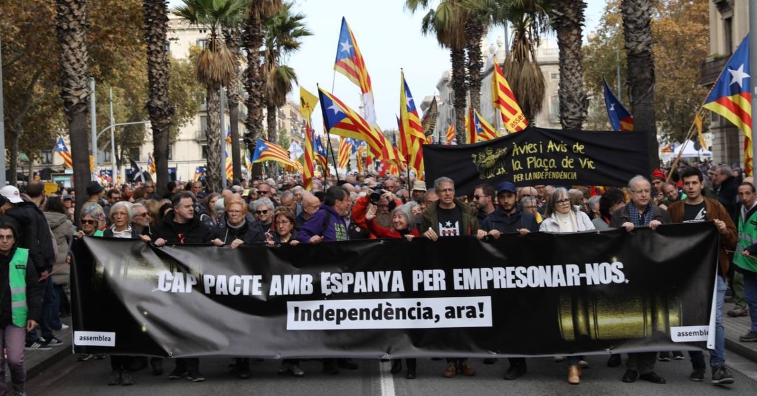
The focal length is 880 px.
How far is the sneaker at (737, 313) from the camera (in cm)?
1059.4
